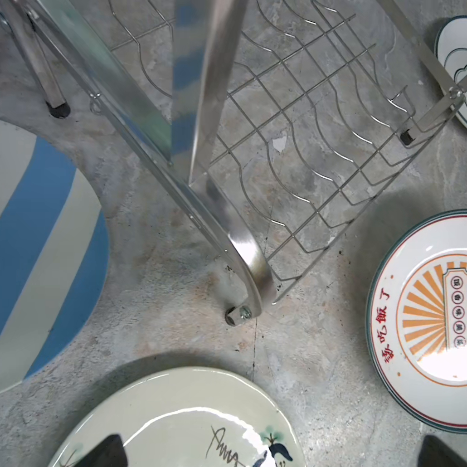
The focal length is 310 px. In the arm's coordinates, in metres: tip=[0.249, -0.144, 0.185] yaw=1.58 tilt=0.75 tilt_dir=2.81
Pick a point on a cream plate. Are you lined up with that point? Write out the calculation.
Cream plate: at (182, 446)
Where the gripper would land, going straight down: (208, 389)
Offset right in the picture: about -0.017 m
Offset up in the picture: about -0.041 m
Picture right, in the arm's axes = (cos(yaw), sin(yaw)) = (cos(1.58), sin(1.58)) = (-0.009, 1.000)
Picture up, in the arm's axes = (-sin(yaw), cos(yaw)) = (-1.000, -0.009)
Move = offset right * picture right + offset up * picture up = -0.017 * (-0.009, 1.000) + (-0.041) * (-1.000, -0.009) = (0.041, -0.017) m
Target = tip + move = (0.249, -0.144) + (0.041, -0.017) = (0.290, -0.161) m
Distance to move = sqrt(0.041^2 + (-0.017)^2) = 0.044 m
Lined up (within 0.02 m)? 0.044 >= 0.02, so no
